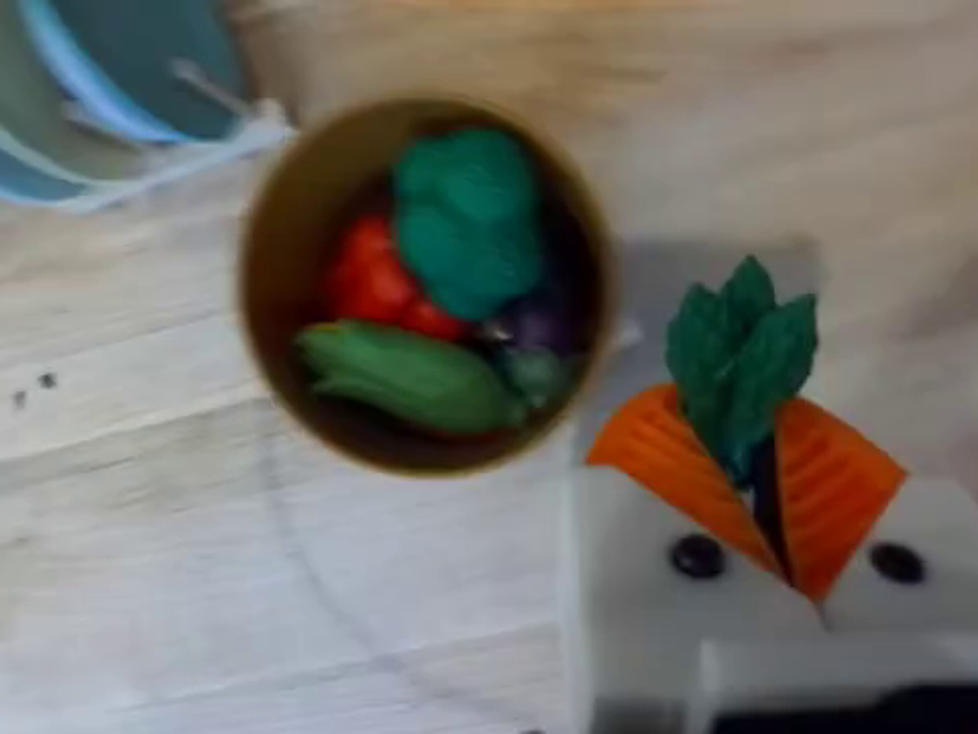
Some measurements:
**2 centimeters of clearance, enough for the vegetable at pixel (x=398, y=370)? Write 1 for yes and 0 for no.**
0

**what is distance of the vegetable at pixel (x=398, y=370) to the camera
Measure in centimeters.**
28.8 centimeters

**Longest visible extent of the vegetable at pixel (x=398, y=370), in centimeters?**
9.2 centimeters

